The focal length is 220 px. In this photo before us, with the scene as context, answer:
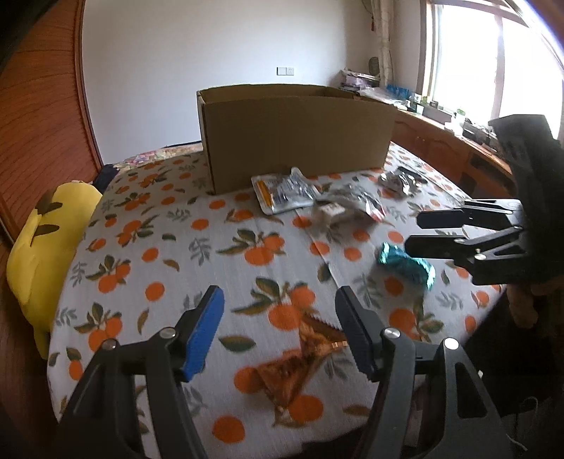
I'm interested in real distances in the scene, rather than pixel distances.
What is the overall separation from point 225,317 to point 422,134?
1655 millimetres

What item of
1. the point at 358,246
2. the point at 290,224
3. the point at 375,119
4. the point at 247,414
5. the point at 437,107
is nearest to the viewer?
the point at 247,414

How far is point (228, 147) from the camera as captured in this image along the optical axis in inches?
9.31

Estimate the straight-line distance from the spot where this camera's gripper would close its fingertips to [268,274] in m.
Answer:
0.057

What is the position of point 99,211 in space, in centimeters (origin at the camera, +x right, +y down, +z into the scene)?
(-28.4, -3.6, 25.2)

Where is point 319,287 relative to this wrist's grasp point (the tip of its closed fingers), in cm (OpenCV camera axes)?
(3.3, 1.0, 4.7)

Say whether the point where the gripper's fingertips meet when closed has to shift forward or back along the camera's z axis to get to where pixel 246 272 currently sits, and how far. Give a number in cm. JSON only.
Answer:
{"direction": "forward", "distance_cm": 5.8}

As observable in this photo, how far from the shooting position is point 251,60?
1461 mm

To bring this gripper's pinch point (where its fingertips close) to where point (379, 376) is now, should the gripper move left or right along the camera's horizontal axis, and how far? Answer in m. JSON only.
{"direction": "right", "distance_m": 0.035}

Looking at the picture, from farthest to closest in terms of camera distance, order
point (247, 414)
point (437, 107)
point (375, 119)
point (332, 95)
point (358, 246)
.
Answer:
point (437, 107), point (332, 95), point (375, 119), point (358, 246), point (247, 414)

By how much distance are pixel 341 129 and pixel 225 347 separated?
11.64 inches

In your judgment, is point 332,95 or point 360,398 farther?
point 332,95

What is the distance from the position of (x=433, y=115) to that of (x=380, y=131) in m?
1.715

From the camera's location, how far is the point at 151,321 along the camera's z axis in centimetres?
14.4

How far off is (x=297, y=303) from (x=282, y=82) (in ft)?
7.009

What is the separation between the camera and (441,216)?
0.569 feet

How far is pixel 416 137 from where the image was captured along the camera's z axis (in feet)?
4.074

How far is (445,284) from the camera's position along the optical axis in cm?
17.5

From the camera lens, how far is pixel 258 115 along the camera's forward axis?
0.221m

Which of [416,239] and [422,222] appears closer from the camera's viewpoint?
[416,239]

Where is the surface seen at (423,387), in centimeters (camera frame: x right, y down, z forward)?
(10.6, 11.4, 10.4)

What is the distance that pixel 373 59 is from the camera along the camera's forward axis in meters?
1.612

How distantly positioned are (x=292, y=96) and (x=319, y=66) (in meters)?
2.122

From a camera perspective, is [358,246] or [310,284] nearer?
[310,284]

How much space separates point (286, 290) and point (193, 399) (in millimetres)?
114

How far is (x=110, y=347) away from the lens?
57mm

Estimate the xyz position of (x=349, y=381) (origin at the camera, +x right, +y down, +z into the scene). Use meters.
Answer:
(0.047, 0.100, 0.117)
